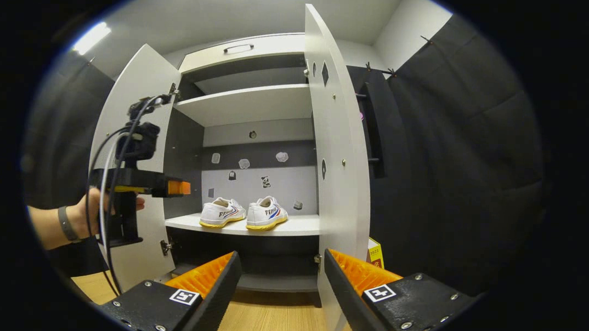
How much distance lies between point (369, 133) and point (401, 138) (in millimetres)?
214

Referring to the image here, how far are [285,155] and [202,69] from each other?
52.8 centimetres

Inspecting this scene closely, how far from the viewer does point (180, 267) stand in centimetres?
40.9

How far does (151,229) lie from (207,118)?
533mm

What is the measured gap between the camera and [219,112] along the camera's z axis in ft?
2.004

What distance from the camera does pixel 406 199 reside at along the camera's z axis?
2.581 ft

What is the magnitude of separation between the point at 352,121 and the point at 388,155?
80.3 cm

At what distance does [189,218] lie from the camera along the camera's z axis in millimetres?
504

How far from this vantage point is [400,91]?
912 millimetres

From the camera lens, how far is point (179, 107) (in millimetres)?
502

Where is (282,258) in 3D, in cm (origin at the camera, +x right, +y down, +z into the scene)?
(-4.0, 41.0, 58.9)

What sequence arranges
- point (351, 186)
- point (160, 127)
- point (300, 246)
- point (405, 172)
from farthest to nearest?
point (405, 172)
point (300, 246)
point (160, 127)
point (351, 186)

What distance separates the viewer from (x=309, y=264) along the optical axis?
1.746ft

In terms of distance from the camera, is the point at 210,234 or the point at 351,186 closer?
the point at 351,186

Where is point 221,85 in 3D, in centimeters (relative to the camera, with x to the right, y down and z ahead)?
(-31.1, -40.4, 65.1)

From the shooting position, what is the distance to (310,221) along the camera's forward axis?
517 millimetres

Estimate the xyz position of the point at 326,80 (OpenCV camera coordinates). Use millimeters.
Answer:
(55, -156, 250)

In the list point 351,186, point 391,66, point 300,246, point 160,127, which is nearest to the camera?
point 351,186

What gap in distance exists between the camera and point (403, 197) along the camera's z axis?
0.791 meters

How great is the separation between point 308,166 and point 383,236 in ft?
1.892

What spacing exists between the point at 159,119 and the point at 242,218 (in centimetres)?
45.5

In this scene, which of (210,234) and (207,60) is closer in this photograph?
(207,60)

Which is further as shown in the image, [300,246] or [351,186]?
[300,246]
